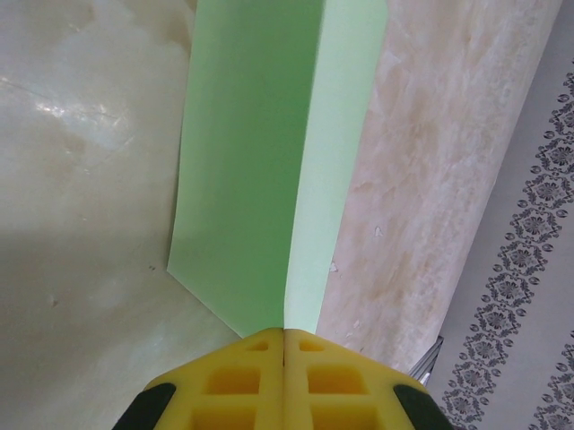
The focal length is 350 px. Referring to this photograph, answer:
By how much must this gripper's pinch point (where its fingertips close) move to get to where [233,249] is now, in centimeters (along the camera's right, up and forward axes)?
(-1.4, 2.5, 0.5)

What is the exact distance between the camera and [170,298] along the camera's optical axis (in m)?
0.110

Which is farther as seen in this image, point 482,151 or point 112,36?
point 482,151

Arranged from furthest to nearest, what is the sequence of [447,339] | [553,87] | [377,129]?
[447,339], [553,87], [377,129]

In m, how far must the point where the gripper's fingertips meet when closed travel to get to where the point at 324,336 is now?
0.129

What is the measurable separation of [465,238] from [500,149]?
0.138 m

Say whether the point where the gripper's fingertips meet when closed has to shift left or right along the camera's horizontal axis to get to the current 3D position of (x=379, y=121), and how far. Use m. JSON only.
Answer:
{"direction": "right", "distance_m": 0.050}

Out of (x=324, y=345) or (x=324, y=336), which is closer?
(x=324, y=345)

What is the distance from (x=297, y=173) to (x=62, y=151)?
0.172ft

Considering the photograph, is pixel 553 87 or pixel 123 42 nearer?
pixel 123 42

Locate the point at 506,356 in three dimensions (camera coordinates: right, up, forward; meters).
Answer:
(0.392, -0.242, 0.607)

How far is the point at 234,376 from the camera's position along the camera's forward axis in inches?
2.83

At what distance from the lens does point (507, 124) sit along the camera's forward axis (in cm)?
48.4

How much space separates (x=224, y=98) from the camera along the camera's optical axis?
0.092 m

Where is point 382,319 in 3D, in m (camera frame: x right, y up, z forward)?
(0.088, -0.088, 0.305)

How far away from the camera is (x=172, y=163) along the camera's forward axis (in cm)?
9.5

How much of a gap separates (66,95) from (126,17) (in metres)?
0.021

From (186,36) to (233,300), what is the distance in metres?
0.072

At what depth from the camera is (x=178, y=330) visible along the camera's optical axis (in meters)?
0.117

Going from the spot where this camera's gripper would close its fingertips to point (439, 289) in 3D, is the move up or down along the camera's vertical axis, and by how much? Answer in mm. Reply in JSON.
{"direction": "down", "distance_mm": 64}

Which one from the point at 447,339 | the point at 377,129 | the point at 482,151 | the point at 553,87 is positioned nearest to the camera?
the point at 377,129

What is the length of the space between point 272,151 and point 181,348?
76mm

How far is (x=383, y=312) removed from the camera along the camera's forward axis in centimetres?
30.0

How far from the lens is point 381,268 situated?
25.9 centimetres

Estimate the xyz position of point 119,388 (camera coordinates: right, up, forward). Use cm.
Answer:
(-4.9, -5.1, 10.5)

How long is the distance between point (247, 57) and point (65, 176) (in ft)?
0.167

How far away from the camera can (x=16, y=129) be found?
0.067 m
